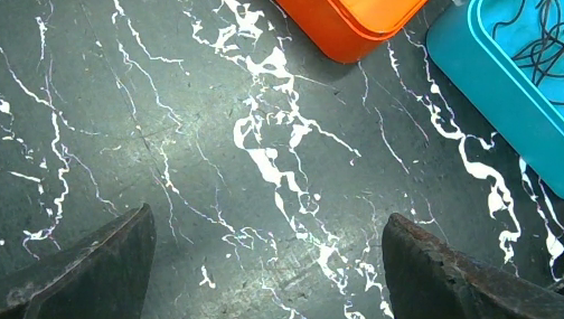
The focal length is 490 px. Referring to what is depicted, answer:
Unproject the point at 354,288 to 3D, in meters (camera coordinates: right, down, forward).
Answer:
(0.050, 0.089, 0.334)

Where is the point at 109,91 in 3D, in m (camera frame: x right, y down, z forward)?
(-0.110, -0.044, 0.306)

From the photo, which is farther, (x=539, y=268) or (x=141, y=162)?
(x=539, y=268)

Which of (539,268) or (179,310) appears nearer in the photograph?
(179,310)

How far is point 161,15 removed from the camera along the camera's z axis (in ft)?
1.045

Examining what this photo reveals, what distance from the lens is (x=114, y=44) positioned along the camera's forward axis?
30.9cm

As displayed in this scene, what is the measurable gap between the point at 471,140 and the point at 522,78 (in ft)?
0.220

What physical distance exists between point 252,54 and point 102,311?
25.1cm

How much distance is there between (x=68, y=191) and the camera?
295mm

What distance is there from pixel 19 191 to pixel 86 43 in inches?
3.99

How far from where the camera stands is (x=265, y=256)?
0.321 meters

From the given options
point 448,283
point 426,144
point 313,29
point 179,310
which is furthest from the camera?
point 426,144

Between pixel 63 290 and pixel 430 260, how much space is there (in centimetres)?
7.4

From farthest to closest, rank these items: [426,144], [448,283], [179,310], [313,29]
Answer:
[426,144]
[313,29]
[179,310]
[448,283]

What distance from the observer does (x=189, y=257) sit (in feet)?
1.013

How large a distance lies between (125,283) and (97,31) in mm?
232

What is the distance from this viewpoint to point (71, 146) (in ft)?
0.975

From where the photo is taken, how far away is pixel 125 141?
306mm

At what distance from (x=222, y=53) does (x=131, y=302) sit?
22.8 cm

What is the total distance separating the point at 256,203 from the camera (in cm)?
32.3

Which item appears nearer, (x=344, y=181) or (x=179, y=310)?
(x=179, y=310)

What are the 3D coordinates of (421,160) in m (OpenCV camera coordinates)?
(0.102, 0.001, 0.355)

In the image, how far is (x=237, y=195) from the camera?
1.050ft
